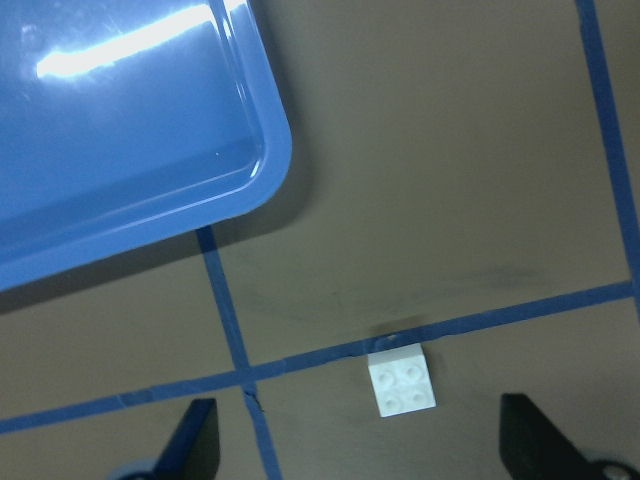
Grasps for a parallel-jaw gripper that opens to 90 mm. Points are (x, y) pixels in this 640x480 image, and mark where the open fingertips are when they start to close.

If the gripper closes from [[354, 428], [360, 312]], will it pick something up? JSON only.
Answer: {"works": false, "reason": "slips"}

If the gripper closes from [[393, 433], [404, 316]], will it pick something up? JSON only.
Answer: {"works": true}

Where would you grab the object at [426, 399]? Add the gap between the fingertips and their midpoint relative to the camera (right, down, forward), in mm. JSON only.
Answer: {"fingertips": [[355, 385], [445, 366]], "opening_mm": 54, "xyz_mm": [47, 81, 278]}

